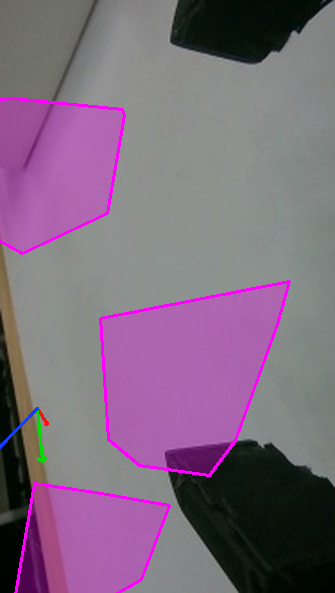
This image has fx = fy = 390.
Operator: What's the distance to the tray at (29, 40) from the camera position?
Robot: about 34.9cm
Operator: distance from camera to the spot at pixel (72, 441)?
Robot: about 34.5cm
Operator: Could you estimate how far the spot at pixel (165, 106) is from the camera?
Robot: about 26.5cm
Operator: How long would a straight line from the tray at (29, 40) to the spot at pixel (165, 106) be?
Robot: about 18.3cm
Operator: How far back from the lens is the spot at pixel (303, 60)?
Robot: about 18.5cm
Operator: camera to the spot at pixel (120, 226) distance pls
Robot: about 30.2cm
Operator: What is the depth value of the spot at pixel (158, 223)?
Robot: about 26.5cm
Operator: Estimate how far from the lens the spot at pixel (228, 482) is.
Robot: about 7.4cm
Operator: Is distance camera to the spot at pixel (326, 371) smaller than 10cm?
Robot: no
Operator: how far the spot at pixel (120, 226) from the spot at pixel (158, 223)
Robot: about 4.7cm
